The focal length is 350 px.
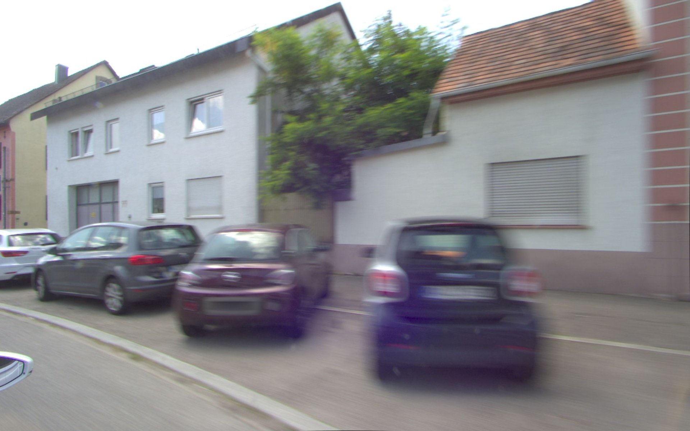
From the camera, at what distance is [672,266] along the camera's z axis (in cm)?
635

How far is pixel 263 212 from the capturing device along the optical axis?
11682 mm

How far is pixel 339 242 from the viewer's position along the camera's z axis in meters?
9.89

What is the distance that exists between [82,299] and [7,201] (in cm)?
2095

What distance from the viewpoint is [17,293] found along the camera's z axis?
796 cm

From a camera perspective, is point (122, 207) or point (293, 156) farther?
point (122, 207)

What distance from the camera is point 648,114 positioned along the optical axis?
659 centimetres

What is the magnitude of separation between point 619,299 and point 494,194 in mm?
2955

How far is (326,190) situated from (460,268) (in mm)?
7186

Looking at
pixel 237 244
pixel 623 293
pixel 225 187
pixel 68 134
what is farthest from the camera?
pixel 68 134

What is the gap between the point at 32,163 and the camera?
22.0 metres

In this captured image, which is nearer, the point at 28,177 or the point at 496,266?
the point at 496,266

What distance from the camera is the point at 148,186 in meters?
14.4

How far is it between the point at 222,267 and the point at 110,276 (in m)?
3.29

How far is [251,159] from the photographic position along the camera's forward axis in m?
11.7

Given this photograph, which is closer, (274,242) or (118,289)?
(274,242)

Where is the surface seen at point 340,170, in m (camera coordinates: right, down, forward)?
(-0.17, -1.49, 10.72)

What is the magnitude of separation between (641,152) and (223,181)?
11321 millimetres

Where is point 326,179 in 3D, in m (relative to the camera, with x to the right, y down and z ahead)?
(-0.53, -1.16, 10.01)

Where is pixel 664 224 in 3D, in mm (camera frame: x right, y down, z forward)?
(5821, 43, 6438)

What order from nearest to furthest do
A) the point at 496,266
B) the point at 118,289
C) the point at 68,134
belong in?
the point at 496,266 < the point at 118,289 < the point at 68,134

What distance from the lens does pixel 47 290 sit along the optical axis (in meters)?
7.19

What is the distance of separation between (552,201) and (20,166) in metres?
28.1
